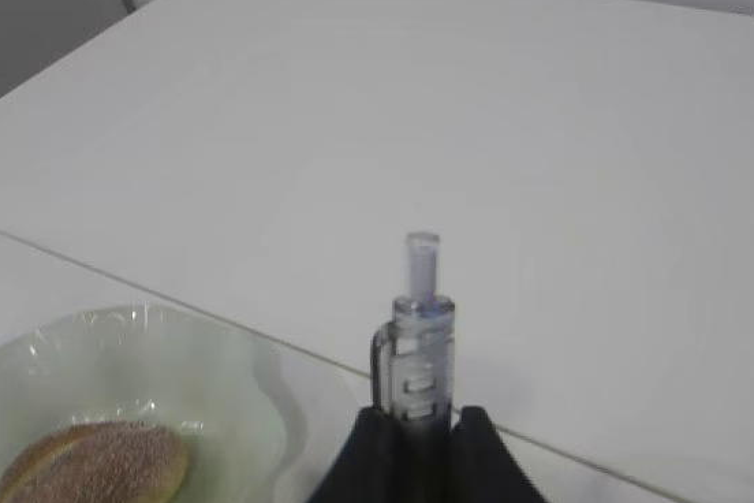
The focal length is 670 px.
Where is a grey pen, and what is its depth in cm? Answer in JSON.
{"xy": [411, 349], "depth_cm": 10.8}
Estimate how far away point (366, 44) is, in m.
0.745
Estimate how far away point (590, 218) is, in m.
0.525
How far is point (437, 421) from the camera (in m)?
0.111
